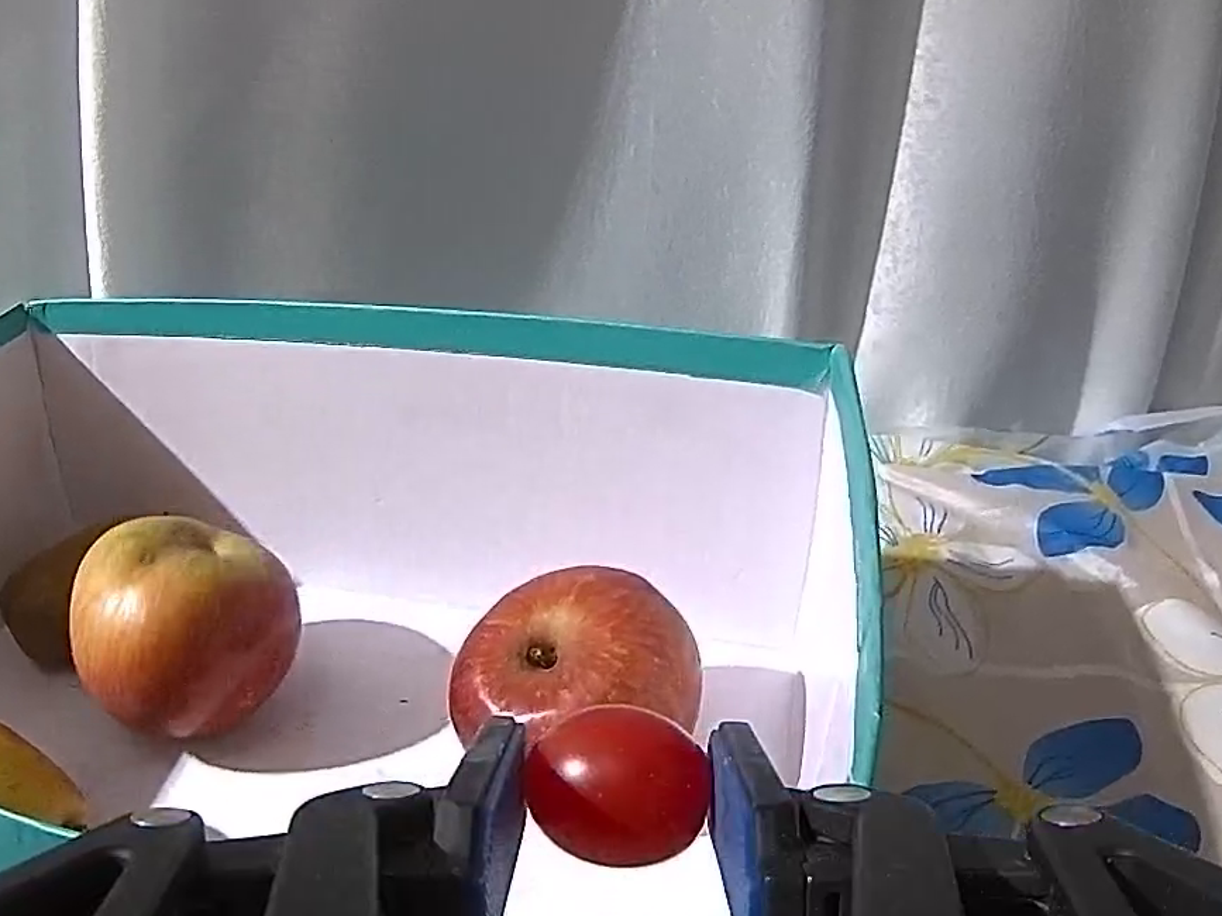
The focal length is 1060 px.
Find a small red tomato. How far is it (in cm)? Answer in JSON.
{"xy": [616, 778], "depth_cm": 12.8}
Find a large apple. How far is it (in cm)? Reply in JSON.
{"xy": [186, 613], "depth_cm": 27.2}
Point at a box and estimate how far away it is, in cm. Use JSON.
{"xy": [422, 460], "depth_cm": 33.2}
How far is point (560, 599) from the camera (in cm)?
27.3
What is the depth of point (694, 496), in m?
0.319
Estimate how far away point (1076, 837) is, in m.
0.084
